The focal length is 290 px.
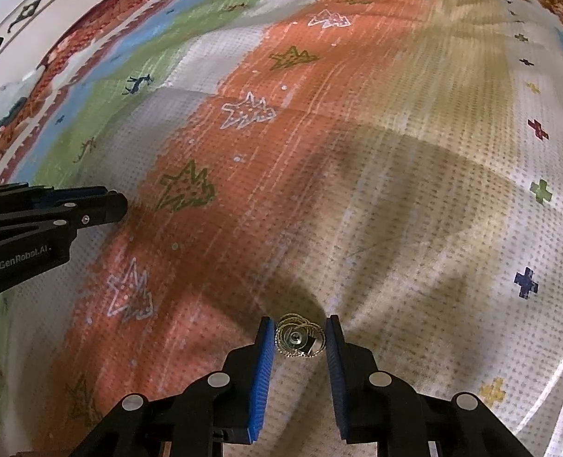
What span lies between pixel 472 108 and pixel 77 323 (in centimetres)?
28.8

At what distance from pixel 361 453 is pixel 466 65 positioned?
26.5 centimetres

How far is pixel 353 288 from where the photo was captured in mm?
120

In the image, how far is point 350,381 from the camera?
0.071 m

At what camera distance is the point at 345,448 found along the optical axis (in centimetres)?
9.1

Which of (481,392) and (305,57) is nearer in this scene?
(481,392)

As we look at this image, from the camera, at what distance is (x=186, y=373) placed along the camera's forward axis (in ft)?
0.389

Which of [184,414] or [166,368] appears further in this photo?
[166,368]

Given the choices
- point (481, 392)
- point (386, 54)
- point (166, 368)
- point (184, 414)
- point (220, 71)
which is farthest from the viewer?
point (220, 71)

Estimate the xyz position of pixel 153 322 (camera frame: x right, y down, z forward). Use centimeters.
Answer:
(-6.8, 4.7, 13.3)

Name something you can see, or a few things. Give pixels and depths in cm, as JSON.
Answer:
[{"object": "cloth", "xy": [444, 187], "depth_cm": 12.7}]

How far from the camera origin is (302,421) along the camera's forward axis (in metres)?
0.101

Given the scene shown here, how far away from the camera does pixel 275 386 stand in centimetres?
10.9

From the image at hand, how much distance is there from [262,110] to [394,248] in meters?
0.120

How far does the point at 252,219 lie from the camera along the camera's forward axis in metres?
0.144

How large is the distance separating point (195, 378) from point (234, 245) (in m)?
0.068

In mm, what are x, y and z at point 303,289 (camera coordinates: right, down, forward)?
(10, 27, 124)

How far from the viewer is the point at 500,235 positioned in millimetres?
110
